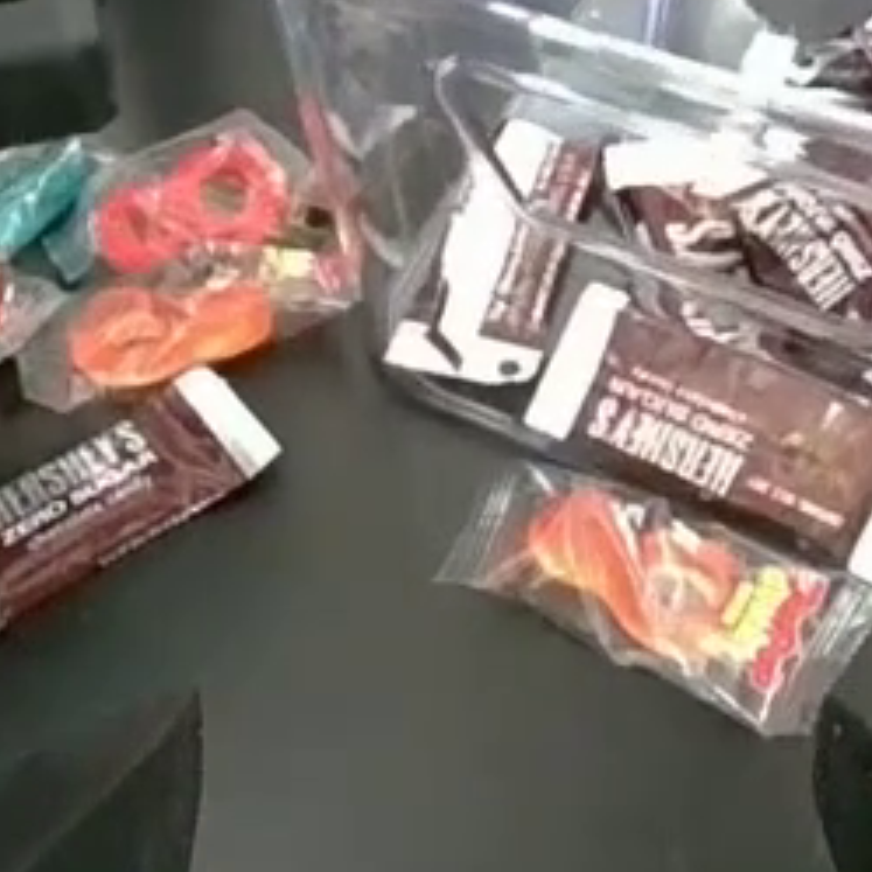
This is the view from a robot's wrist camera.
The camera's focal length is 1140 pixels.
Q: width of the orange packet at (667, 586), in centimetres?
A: That'd be about 2.9 centimetres.
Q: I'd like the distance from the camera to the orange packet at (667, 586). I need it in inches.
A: Roughly 8.2 inches.
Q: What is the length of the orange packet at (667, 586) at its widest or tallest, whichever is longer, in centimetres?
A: It comes to about 7.4 centimetres.
